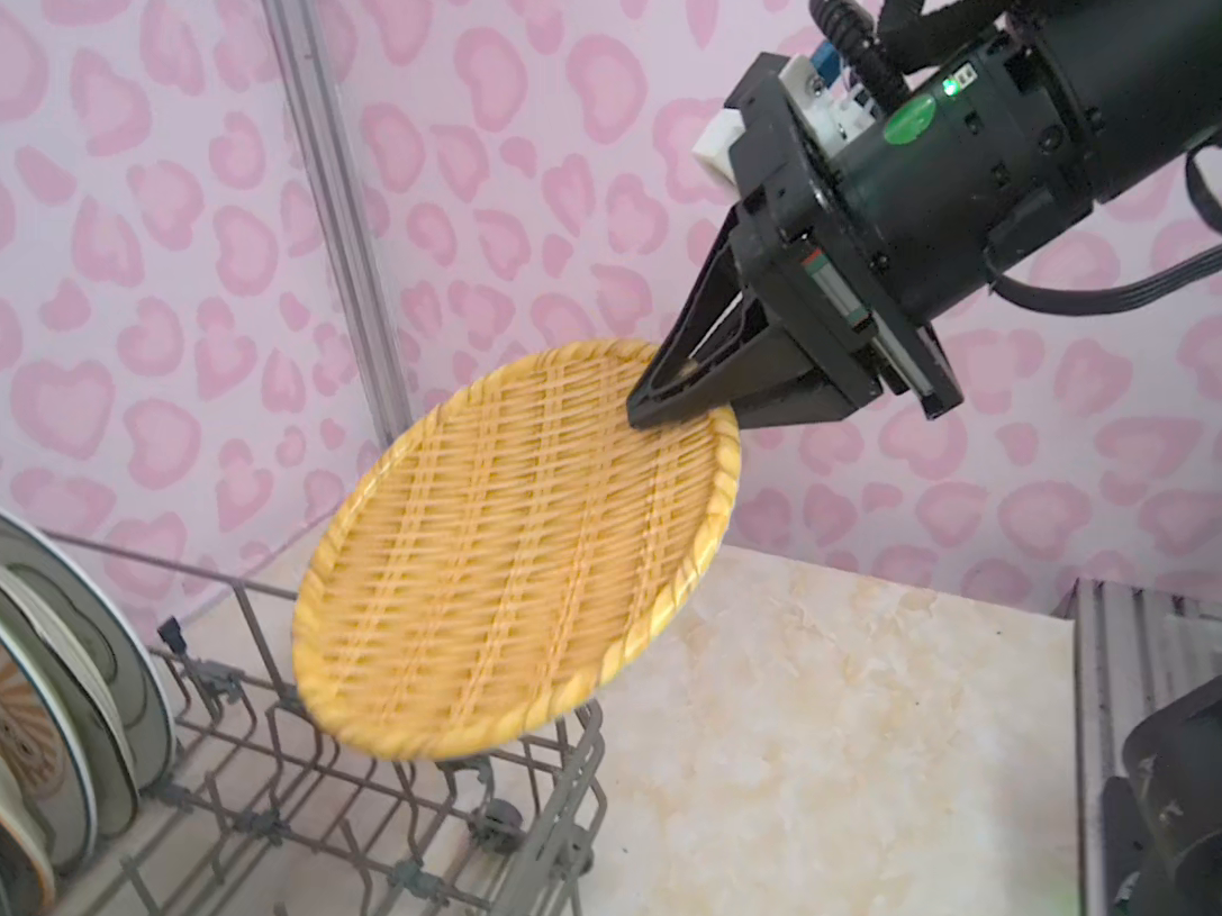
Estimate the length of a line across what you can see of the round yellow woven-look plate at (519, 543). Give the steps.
True size ≈ 14.3 cm
Edges: (341, 739), (629, 426)
Size in the image = √((629 − 341)² + (739 − 426)²) = 425 px
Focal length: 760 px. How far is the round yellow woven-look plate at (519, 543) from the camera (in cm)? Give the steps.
Distance from the camera = focal length × true size ÷ size in the image = 760 × 14.3 ÷ 425 = 25.6 cm
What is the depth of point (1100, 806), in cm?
47.7
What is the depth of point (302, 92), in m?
0.691
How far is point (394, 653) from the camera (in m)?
0.262
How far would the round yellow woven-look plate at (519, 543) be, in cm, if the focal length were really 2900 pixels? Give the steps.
Distance from the camera = focal length × true size ÷ size in the image = 2900 × 14.3 ÷ 425 = 97.6 cm
